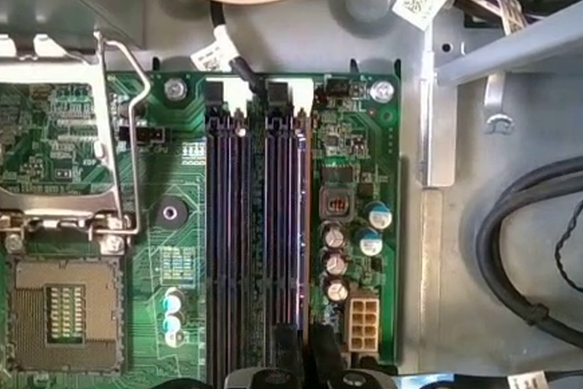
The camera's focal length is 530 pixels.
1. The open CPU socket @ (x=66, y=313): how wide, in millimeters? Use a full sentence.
The estimated width of the open CPU socket @ (x=66, y=313) is 40 millimeters.
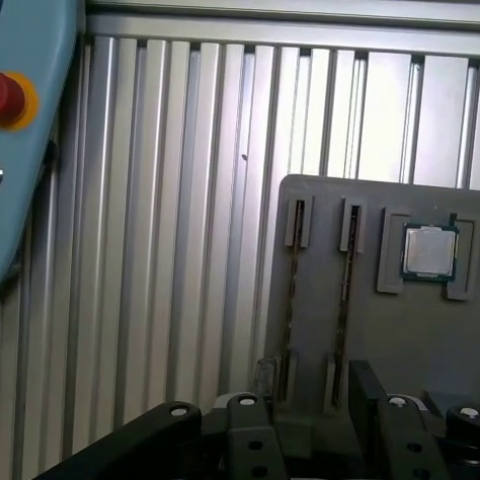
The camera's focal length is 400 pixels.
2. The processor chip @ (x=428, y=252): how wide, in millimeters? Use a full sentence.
The estimated width of the processor chip @ (x=428, y=252) is 35 millimeters.
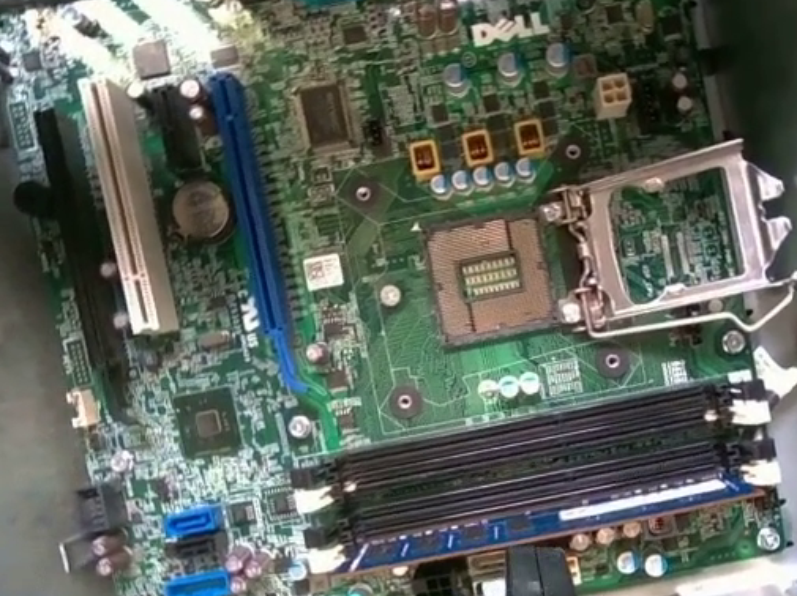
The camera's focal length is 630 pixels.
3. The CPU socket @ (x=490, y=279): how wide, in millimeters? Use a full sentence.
The estimated width of the CPU socket @ (x=490, y=279) is 40 millimeters.
